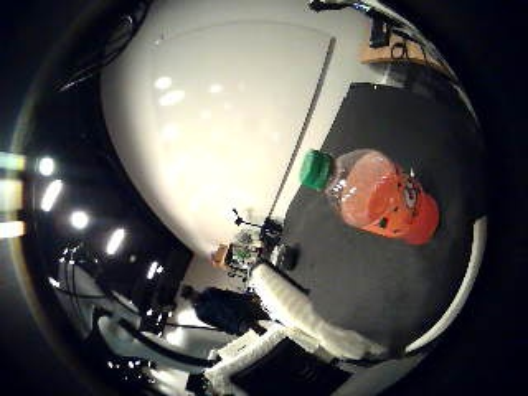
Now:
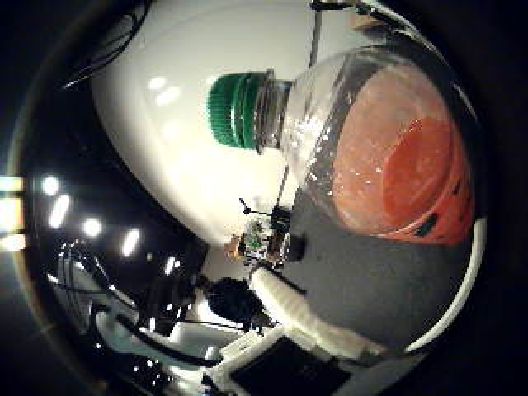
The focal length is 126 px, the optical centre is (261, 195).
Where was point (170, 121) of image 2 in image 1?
[174, 124]
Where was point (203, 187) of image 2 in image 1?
[197, 193]
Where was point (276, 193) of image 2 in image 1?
[269, 206]
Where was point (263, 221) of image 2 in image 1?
[252, 233]
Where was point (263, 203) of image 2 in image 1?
[254, 215]
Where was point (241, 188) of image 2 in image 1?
[235, 199]
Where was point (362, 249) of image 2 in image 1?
[352, 255]
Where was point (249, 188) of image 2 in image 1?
[244, 198]
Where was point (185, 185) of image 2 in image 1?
[178, 190]
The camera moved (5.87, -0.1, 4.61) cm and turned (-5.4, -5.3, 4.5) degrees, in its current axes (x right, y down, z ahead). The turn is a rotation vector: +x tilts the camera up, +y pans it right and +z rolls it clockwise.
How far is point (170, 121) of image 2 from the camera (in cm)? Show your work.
Same point in image 1: (174, 124)
Lens distortion: too large to triangulate
Estimated depth: about 91.3 cm
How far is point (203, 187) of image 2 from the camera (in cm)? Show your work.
Same point in image 1: (197, 193)
Lens distortion: small
Without the rotation = (197, 193) rotated by (5.4, 5.3, -4.5) degrees = (210, 186)
Disparity in x = 210 - 203 = 7 px, too small to triangulate
Estimated depth: about 162.6 cm
